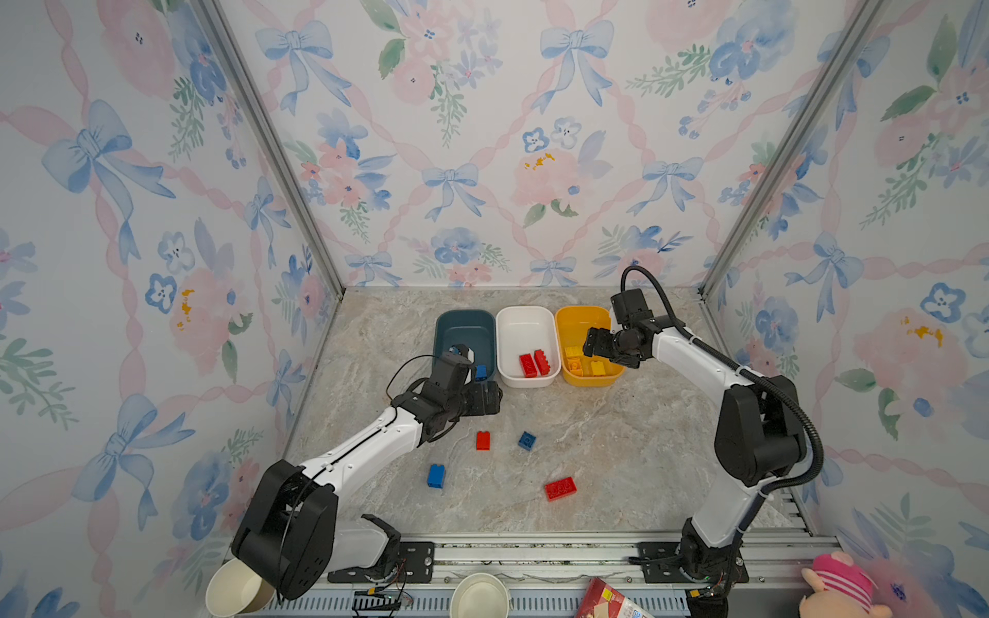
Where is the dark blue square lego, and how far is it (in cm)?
(527, 440), 89.9 cm
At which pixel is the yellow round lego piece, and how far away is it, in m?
(574, 363), 1.006 m
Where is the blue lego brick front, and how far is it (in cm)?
(436, 473), 85.3 cm
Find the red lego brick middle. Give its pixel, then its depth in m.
(544, 366), 1.024 m
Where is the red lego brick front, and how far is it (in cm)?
(557, 490), 83.2 cm
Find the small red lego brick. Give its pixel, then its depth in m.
(483, 438), 0.915 m
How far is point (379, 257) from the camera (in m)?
1.178
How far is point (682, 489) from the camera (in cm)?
85.0
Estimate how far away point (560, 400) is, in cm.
98.6
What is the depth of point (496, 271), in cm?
121.6
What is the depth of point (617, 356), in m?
0.840
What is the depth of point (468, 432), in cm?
93.0
